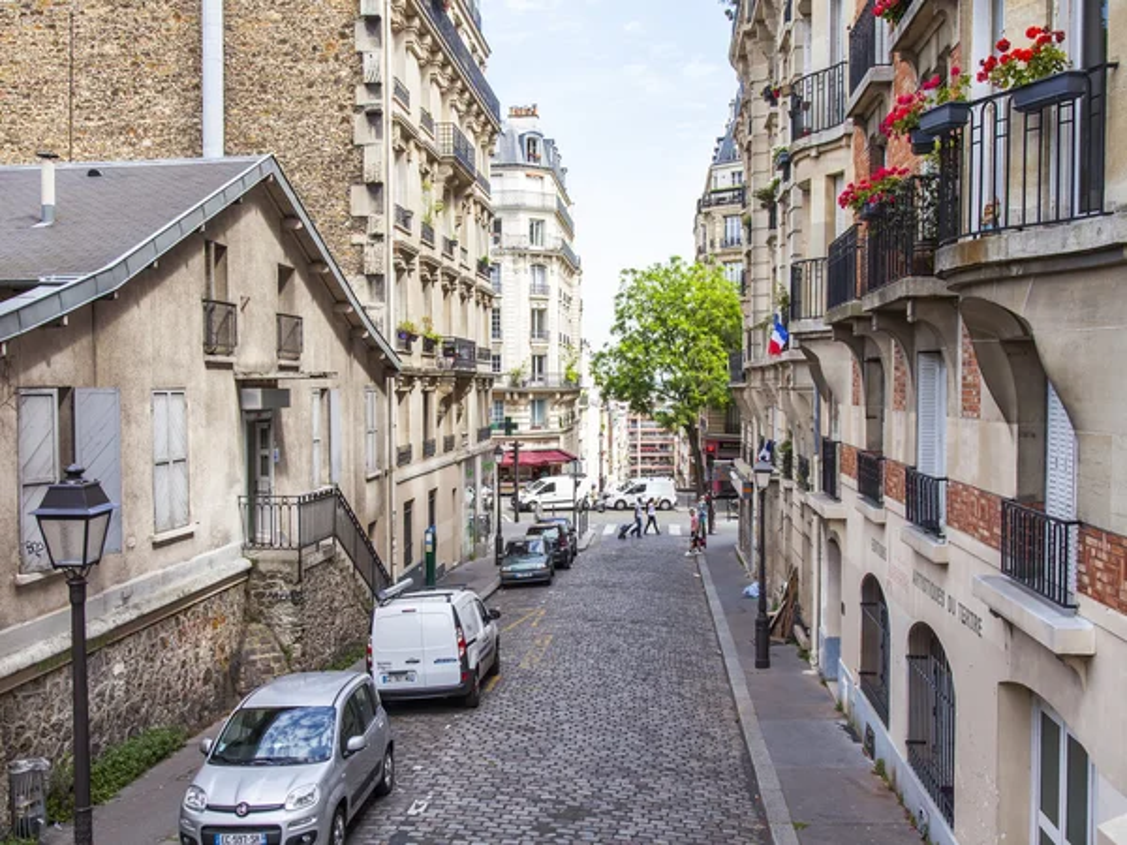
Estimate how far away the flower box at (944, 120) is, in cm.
839.5
